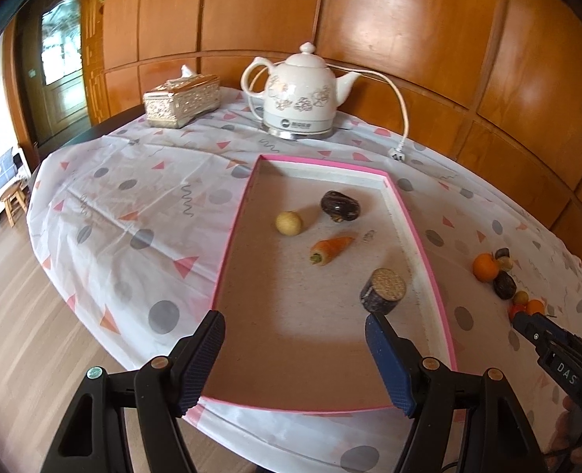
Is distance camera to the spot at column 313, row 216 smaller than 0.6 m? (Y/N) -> Y.
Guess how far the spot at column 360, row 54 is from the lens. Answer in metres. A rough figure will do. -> In camera coordinates, the spot at column 360, row 54 has a depth of 0.40 m.
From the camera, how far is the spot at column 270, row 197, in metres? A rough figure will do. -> The camera's distance to the spot at column 270, row 197 comes out to 0.29 m.
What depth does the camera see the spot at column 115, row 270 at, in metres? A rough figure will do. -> The spot at column 115, row 270 sits 0.20 m from the camera.
